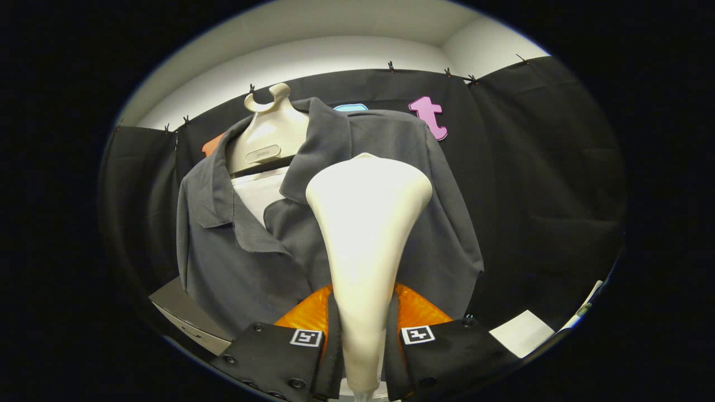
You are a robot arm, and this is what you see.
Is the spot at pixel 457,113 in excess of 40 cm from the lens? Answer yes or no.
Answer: Yes
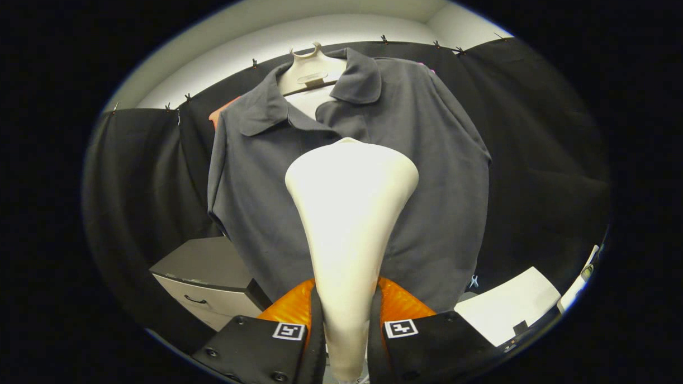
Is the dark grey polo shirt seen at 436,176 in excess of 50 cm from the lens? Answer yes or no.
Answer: No
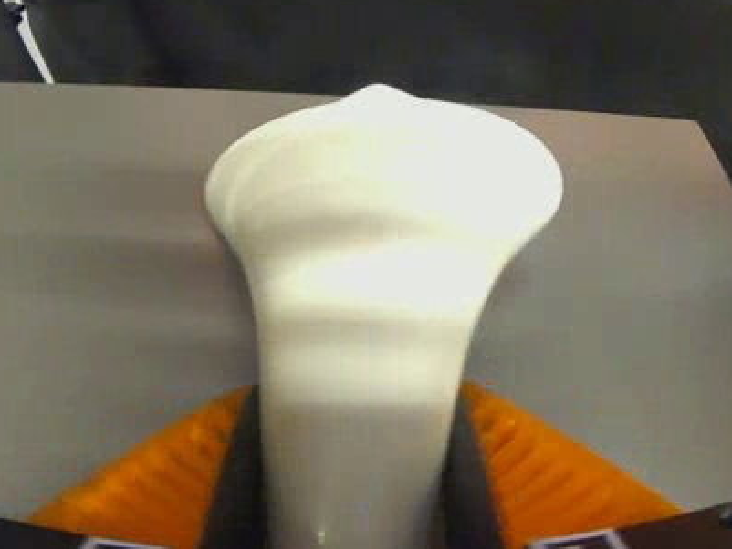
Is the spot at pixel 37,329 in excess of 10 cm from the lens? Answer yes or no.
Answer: Yes
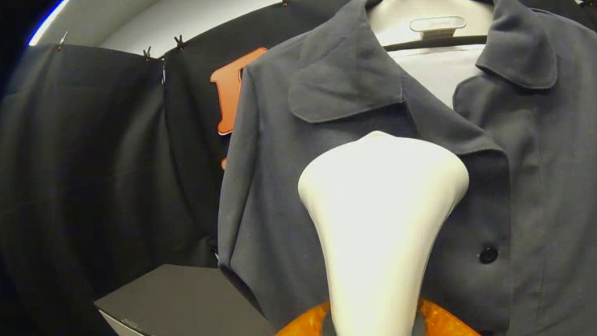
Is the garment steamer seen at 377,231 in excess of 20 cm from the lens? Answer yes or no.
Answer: No
